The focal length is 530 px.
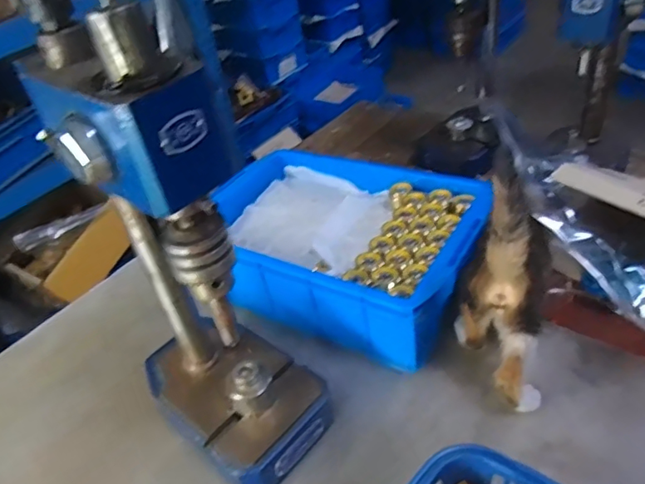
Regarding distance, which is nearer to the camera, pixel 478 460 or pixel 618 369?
pixel 478 460

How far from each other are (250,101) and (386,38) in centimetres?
108.0

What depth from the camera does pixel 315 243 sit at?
654 mm

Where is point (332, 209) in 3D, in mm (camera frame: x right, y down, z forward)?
(12, -43, 689)

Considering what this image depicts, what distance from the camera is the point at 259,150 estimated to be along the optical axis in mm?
1763

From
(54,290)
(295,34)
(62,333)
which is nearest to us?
(62,333)

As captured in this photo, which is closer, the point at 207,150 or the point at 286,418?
the point at 207,150

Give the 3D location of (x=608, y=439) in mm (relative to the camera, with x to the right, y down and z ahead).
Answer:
(260, 180, 480)

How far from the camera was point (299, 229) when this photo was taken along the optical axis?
0.67m

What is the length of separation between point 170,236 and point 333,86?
168.9cm

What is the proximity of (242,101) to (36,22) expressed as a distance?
136.6 cm

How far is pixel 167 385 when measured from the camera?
56.0cm

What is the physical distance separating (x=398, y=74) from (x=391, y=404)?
222.9cm

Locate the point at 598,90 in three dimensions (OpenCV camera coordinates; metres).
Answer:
(0.402, -0.220, 0.766)

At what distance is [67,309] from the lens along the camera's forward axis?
828 millimetres

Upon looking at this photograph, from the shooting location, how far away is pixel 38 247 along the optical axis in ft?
4.06

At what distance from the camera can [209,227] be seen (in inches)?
15.08

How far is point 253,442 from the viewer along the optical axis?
0.49m

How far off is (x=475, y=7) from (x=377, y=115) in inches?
15.69

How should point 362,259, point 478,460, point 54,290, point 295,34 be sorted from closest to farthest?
point 478,460
point 362,259
point 54,290
point 295,34

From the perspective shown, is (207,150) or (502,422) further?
(502,422)

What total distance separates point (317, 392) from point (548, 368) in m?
0.24

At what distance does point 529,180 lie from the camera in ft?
2.14
